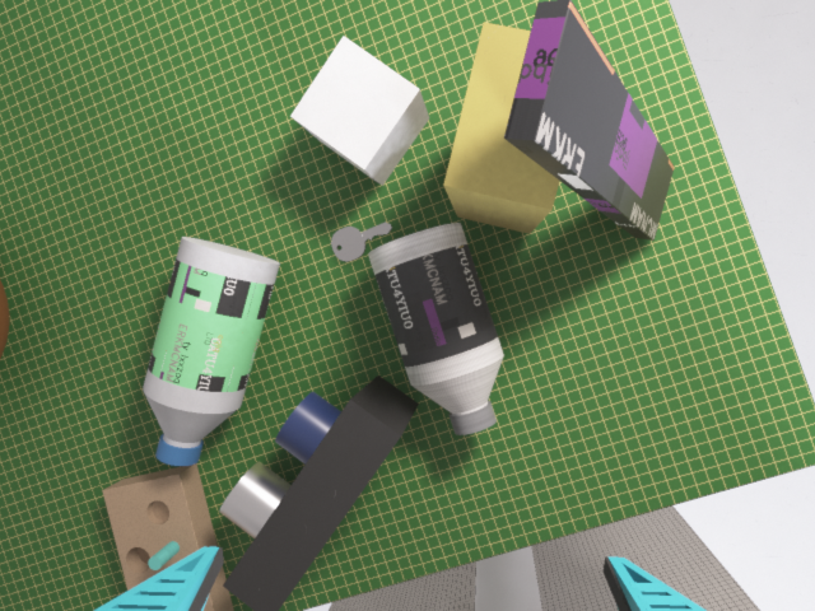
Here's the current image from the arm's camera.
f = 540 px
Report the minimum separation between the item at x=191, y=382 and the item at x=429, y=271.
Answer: 6.7 cm
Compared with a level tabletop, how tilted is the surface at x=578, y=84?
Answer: 62°
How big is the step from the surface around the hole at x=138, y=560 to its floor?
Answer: 1.4 cm
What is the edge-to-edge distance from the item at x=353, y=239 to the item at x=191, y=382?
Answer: 4.1 cm
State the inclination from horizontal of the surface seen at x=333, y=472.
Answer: 0°
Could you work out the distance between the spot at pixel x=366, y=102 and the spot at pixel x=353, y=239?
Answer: 10.3 cm
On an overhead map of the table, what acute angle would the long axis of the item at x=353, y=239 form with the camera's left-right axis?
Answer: 22°
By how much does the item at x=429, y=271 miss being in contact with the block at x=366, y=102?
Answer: 5.0 cm
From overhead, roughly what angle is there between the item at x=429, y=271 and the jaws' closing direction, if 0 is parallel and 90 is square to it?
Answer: 71°
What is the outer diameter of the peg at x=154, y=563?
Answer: 1.0 cm
